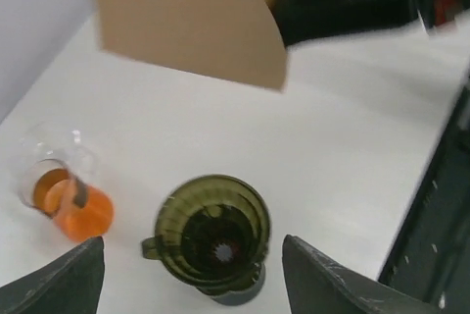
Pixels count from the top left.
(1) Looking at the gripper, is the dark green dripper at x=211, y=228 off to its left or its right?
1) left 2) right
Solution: 2)
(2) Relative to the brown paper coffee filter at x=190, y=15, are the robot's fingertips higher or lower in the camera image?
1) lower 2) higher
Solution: 1)
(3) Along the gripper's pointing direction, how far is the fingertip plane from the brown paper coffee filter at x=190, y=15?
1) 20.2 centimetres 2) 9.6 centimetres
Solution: 2)
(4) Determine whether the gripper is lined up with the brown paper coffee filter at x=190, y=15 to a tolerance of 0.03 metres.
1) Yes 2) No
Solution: 2)
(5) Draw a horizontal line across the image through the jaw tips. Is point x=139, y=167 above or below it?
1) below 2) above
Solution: 2)
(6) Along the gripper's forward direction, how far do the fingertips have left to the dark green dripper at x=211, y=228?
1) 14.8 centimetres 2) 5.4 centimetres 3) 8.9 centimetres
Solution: 1)
